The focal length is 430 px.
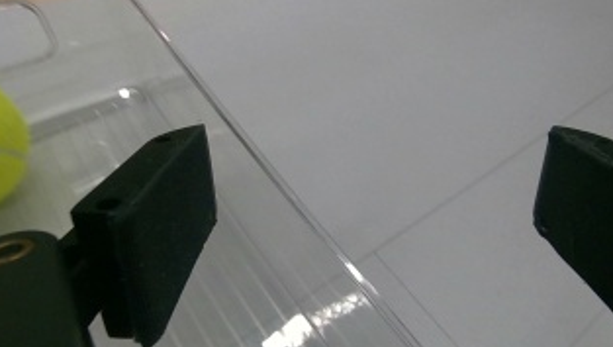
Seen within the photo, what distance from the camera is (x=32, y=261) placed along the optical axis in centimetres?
6.8

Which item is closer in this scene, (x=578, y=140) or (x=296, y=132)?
(x=578, y=140)

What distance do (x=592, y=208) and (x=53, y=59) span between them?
31.7 centimetres

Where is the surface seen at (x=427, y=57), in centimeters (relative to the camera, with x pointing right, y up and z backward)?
(9.2, 8.7, -31.6)

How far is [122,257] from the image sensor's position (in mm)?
73

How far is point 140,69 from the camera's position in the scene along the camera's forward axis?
292 mm

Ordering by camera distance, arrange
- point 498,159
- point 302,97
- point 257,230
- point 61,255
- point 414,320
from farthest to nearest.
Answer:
point 302,97 > point 498,159 > point 257,230 > point 414,320 > point 61,255

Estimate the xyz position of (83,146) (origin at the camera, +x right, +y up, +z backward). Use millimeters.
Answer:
(-122, 15, -247)

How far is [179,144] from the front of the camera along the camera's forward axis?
0.307ft

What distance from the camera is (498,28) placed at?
13.69 inches

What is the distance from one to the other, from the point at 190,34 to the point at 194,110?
0.264ft

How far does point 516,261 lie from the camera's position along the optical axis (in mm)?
210

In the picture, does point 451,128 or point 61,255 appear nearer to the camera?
point 61,255

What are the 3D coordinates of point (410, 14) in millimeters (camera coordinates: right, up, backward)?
(87, 132, -352)

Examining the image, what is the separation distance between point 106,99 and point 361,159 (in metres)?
0.159

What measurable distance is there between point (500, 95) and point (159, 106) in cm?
23.0

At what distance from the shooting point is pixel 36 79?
0.280m

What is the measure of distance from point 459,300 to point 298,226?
0.286 ft

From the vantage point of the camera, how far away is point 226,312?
0.188 m

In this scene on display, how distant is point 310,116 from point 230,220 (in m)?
0.089

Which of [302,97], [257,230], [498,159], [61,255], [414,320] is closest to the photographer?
[61,255]

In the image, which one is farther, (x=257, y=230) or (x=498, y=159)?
(x=498, y=159)

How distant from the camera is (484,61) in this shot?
319mm
